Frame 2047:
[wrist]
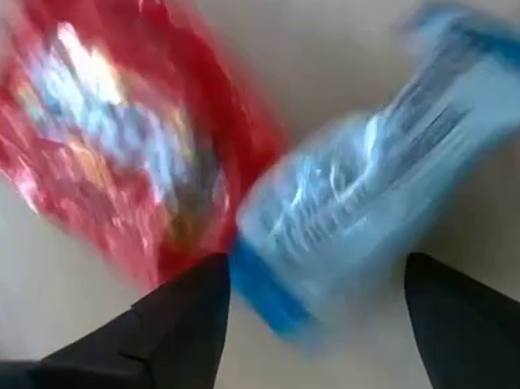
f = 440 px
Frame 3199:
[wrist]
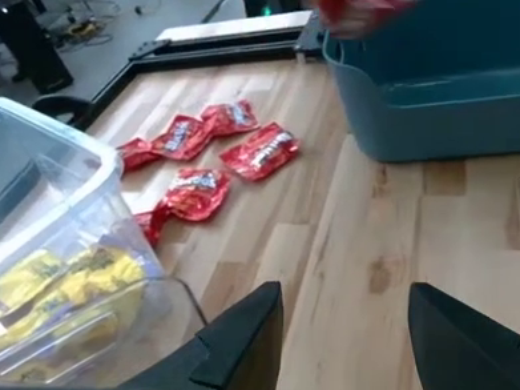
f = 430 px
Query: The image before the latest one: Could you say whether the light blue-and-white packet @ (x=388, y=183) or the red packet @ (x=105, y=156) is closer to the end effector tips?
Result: the light blue-and-white packet
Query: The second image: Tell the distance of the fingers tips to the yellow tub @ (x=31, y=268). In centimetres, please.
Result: approx. 24.3cm
